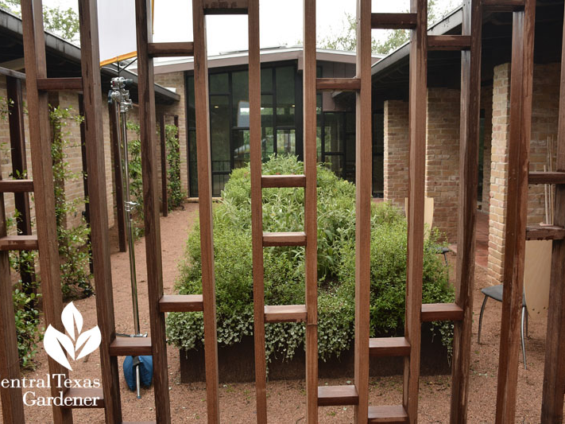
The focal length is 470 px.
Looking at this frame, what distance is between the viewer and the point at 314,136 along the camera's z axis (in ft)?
4.23

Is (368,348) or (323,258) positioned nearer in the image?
(368,348)

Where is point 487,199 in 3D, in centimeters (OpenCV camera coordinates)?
(480, -30, 1104)

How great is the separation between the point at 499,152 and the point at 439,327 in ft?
9.33

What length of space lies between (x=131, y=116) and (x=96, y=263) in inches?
430

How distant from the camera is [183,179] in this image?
48.2 feet

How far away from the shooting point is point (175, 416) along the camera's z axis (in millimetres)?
3162

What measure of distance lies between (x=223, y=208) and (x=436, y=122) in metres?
4.20

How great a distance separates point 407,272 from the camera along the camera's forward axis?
4.59ft

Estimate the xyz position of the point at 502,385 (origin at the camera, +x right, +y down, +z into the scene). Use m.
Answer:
(0.65, 0.52, 1.40)

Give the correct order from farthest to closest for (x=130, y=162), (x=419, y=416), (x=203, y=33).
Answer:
(x=130, y=162)
(x=419, y=416)
(x=203, y=33)

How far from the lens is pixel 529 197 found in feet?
18.7

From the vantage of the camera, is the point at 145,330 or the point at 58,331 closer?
the point at 58,331

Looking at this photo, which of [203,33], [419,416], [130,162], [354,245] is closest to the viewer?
[203,33]

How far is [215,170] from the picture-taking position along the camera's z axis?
587 inches

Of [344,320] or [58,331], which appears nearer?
[58,331]

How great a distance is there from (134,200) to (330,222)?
22.5ft

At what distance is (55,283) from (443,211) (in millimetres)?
7982

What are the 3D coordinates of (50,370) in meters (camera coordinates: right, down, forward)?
(-0.66, 0.45, 1.34)

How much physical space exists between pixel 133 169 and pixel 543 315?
819 cm

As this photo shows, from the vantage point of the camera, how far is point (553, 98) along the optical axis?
545cm

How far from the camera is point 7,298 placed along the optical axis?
135 centimetres

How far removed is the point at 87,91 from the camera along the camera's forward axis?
4.00 ft
